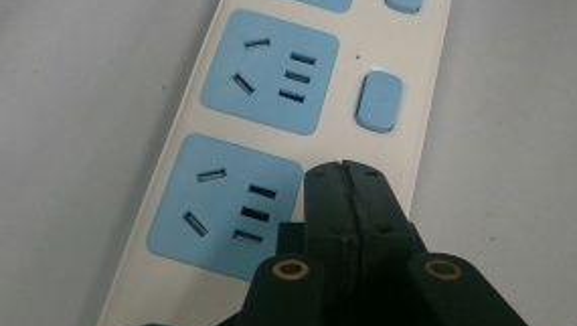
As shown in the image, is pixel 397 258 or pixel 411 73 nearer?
pixel 397 258

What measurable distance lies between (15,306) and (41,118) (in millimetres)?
62

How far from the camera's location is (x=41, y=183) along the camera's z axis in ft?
0.484

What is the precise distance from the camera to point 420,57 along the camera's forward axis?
0.134m

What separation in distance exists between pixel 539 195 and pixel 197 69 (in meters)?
0.125

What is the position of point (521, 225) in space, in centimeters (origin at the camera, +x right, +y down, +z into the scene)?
(8.2, 2.2, 15.1)

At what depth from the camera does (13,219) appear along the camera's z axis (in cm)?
14.4

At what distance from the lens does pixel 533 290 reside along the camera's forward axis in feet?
0.477

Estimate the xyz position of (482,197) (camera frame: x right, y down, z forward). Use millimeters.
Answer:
(69, 12, 153)

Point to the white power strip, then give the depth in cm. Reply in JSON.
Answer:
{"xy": [217, 193], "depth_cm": 11.9}

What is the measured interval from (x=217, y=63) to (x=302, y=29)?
0.028 meters

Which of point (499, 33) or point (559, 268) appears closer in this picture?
point (559, 268)

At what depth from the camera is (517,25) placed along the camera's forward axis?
0.568ft

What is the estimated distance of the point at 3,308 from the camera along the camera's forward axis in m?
0.136

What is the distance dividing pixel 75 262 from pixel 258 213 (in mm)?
66

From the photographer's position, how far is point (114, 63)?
160 millimetres

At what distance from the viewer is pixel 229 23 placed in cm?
13.3

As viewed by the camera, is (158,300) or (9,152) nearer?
(158,300)
